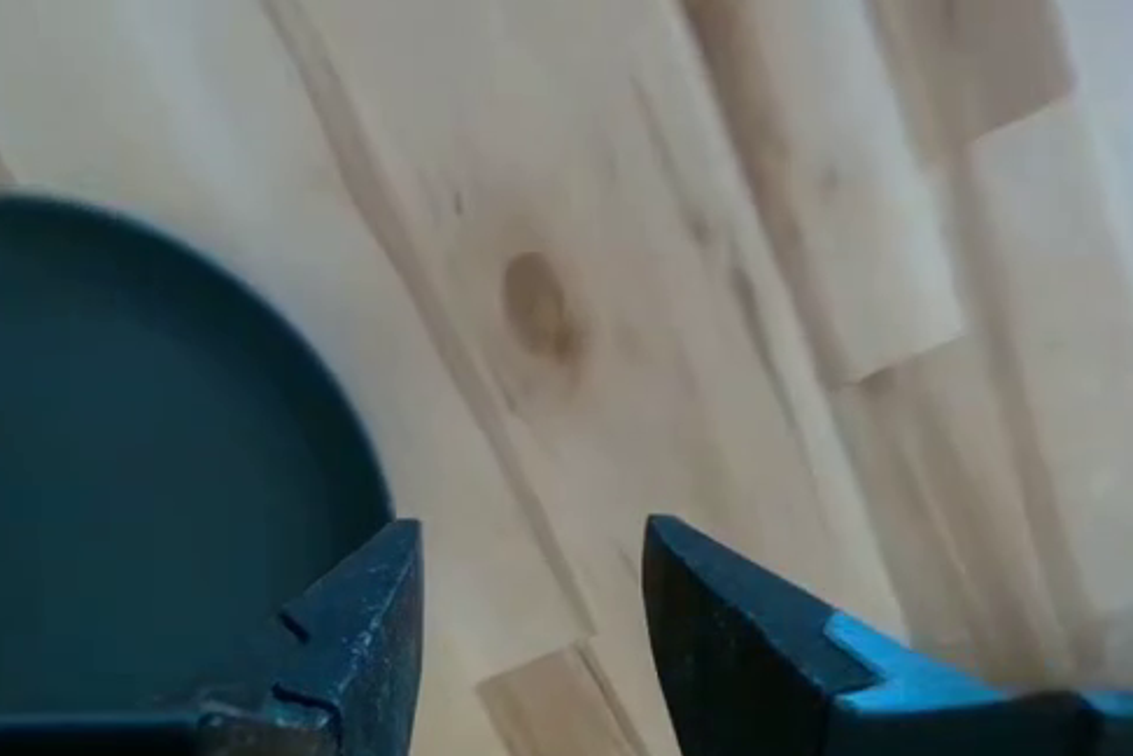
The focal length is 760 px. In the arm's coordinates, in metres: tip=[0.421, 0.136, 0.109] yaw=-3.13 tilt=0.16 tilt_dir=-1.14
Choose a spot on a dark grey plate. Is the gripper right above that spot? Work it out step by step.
Dark grey plate: pixel (45, 474)
Spot straight below the gripper: (529, 403)
Error right in the picture ~ -0.142 m
Error up in the picture ~ -0.022 m
Picture right, in the arm's axes = (cos(yaw), sin(yaw)) = (cos(-3.13), sin(-3.13)) = (-1.000, -0.012)
Picture up, in the arm's axes = (-sin(yaw), cos(yaw)) = (0.012, -1.000)
Move = error right * picture right + error up * picture up = -0.142 * (-1.000, -0.012) + (-0.022) * (0.012, -1.000) = (0.142, 0.024) m
Goal = tip + move = (0.421, 0.136) + (0.142, 0.024) = (0.563, 0.160) m
Length of the move = sqrt(0.142**2 + 0.024**2) = 0.144 m
Lined up (within 0.02 m)? 0.144 >= 0.02, so no
